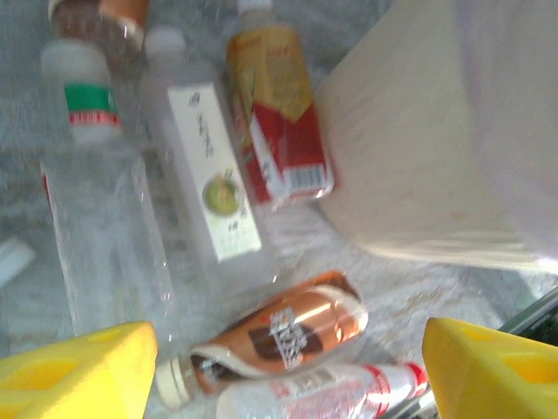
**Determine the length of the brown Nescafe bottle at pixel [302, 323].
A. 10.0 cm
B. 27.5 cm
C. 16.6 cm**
C

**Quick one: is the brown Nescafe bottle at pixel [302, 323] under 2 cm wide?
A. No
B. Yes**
A

